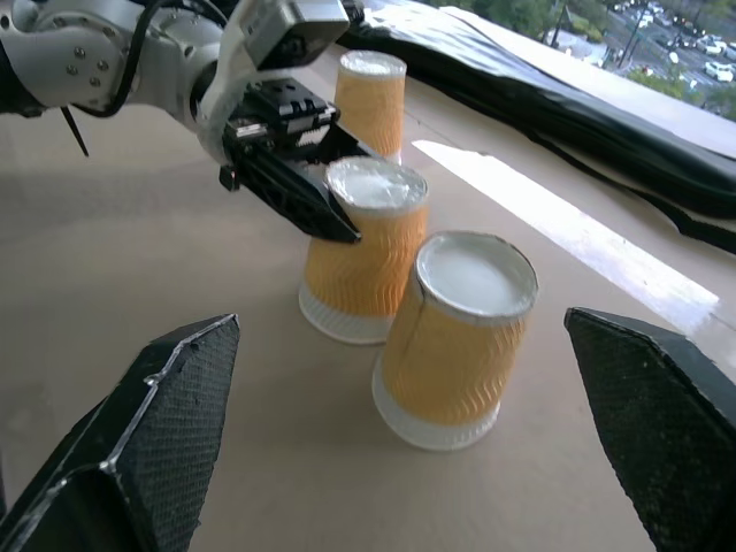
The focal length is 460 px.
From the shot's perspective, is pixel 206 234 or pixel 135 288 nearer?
pixel 135 288

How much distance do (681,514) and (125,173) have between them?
1.325 ft

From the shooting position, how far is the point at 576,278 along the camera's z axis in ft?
1.066

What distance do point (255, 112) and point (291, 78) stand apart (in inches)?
1.34

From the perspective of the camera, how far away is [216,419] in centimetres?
8.7

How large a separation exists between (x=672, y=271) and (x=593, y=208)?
0.089 meters

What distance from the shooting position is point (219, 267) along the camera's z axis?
0.298 m

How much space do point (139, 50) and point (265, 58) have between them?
3.49 inches

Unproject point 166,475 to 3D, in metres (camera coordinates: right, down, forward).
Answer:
(-0.029, 0.030, 0.068)

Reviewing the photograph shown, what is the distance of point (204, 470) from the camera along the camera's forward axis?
0.265 ft

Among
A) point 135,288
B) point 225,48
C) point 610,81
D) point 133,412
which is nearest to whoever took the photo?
point 133,412

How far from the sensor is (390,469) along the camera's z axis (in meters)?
0.210

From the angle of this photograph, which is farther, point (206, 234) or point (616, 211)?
point (616, 211)

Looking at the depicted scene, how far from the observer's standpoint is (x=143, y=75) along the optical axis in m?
0.273

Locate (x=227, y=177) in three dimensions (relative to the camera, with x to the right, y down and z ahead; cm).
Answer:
(-7.5, -5.6, 25.2)

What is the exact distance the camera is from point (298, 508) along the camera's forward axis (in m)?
0.194

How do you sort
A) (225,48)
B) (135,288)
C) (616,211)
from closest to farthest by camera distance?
(225,48)
(135,288)
(616,211)

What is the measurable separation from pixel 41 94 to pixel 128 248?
0.102 metres

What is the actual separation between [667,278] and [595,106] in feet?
0.741

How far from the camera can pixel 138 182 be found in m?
0.360

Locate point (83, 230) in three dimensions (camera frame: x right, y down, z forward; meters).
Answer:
(-0.193, -0.033, 0.311)

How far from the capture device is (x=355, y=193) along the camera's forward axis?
22.8 centimetres
